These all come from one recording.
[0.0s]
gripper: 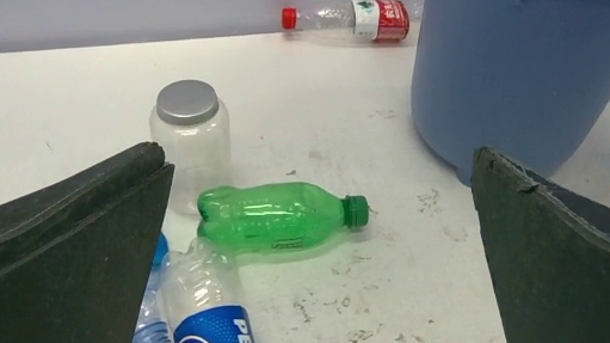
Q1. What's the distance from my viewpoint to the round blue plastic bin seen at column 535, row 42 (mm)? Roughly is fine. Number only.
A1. 438

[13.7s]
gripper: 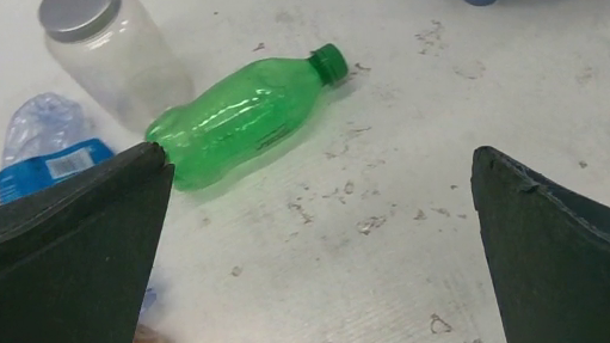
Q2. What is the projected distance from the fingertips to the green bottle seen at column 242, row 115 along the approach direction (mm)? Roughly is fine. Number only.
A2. 142

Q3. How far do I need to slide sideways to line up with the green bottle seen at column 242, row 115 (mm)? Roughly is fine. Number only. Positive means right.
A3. -63

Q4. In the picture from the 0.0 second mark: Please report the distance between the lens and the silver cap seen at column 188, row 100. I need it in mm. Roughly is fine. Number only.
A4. 458

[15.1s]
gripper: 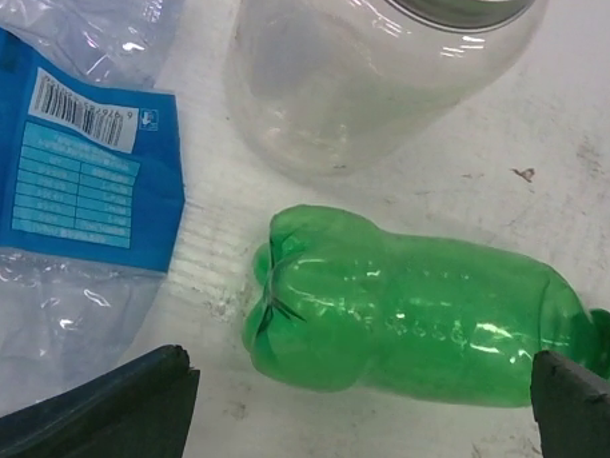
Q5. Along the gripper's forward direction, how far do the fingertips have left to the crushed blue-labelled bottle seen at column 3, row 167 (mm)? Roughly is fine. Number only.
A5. 51

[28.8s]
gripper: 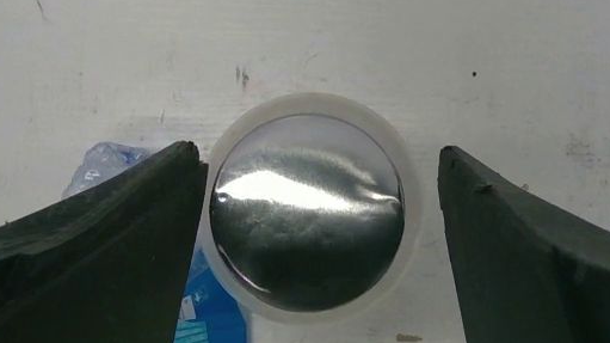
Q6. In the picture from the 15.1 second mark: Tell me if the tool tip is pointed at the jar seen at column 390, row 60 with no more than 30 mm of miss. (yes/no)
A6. no

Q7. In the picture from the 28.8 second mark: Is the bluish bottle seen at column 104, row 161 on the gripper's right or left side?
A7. left

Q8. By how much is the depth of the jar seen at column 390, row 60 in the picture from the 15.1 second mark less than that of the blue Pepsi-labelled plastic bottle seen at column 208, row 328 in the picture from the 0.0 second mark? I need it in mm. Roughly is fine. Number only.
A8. 241

